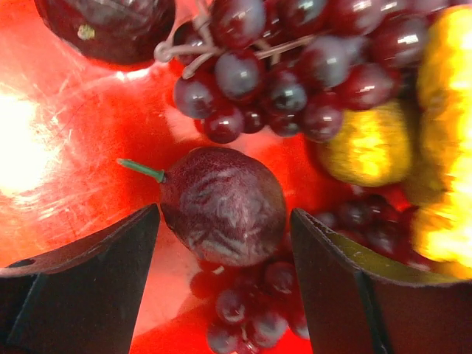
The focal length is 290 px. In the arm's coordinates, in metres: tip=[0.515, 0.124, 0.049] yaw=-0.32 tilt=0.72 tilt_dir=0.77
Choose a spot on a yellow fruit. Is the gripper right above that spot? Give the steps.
Yellow fruit: pixel (369, 154)
Where the gripper would land: (223, 213)
Gap right in the picture ≈ 0.077 m
Gap up in the picture ≈ 0.030 m
Picture right, in the arm's axes = (cos(yaw), sin(yaw)) = (cos(-0.32), sin(-0.32)) = (0.949, -0.315)
Picture up, in the arm's axes = (-sin(yaw), cos(yaw)) = (0.315, 0.949)
Move = gap right × picture right + gap up × picture up = 0.077 × (0.949, -0.315) + 0.030 × (0.315, 0.949) = (0.083, 0.004) m
Target = tip + move = (0.515, 0.124) + (0.083, 0.004) = (0.598, 0.128) m
Length of the move = √(0.083² + 0.004²) = 0.083 m
Lined up (within 0.02 m)? 0.083 ≥ 0.02, so no
